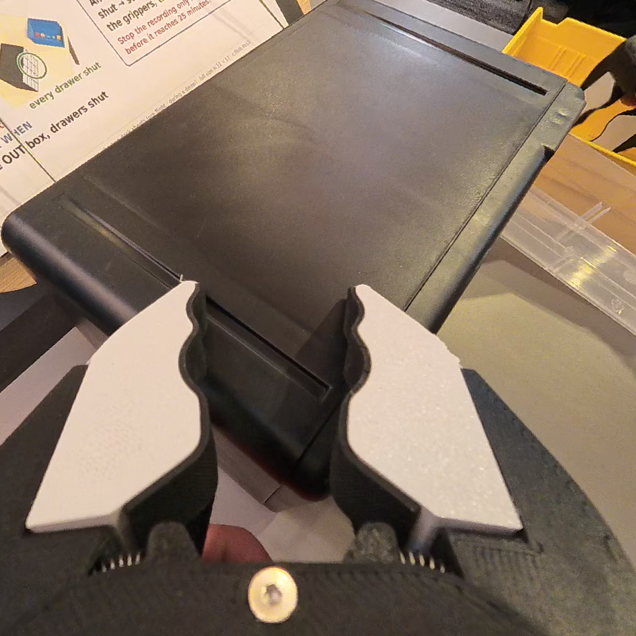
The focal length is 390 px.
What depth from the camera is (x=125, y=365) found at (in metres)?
0.09

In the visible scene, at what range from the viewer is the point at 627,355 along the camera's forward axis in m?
0.42

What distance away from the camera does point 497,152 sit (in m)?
0.20

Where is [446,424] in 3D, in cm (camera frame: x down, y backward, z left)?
(2.1, -8.0, -2.4)

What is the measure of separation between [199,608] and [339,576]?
1.8 cm

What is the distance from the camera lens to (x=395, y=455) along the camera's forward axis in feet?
0.24

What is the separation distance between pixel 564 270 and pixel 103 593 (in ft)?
1.52

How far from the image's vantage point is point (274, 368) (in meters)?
0.13

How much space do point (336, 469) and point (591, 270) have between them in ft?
1.39

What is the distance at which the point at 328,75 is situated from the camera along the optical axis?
21.0cm

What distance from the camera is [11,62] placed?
0.18m

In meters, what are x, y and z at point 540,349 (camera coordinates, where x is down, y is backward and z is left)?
(0.032, -0.411, -0.213)

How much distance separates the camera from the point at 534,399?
385 millimetres

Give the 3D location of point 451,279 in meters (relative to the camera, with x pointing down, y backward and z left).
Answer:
(-0.015, -0.160, -0.050)

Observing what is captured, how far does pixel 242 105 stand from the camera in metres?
0.19

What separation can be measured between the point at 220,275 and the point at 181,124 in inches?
3.42

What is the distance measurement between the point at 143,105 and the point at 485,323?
1.166ft
